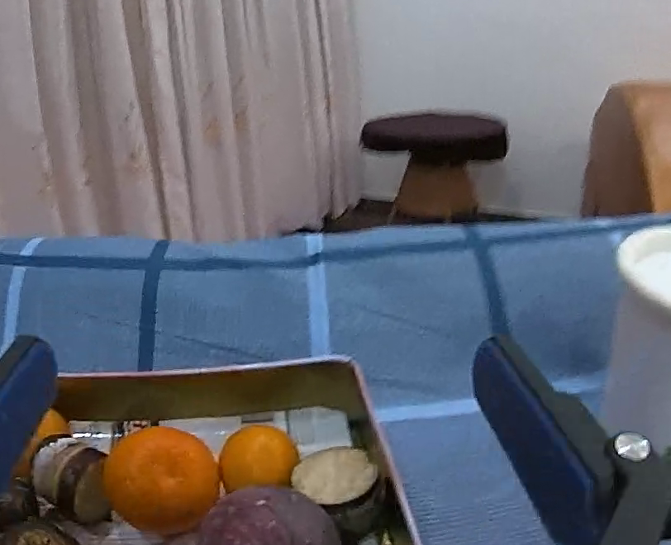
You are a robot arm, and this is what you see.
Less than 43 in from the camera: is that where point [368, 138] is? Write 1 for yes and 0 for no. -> 0
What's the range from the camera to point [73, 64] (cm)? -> 112.2 cm
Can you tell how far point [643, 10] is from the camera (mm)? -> 1742 mm
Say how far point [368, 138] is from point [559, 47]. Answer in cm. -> 104.0 cm
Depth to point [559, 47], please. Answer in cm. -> 200.6 cm
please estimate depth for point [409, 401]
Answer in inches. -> 10.6 in
